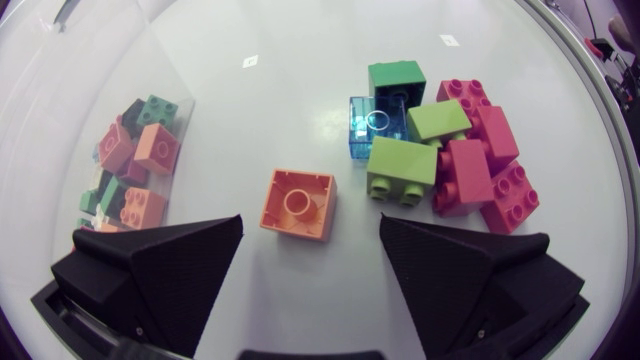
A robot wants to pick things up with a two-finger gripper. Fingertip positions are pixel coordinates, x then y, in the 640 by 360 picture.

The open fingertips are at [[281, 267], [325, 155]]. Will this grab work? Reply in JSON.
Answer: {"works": true}

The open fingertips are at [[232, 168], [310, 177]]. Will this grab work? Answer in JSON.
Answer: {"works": false, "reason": "finger_hits_object"}

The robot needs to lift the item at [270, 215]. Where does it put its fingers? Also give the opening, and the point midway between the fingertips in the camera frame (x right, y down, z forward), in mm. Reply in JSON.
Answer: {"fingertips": [[261, 201], [354, 217]], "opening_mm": 54, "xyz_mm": [-3, 26, 122]}

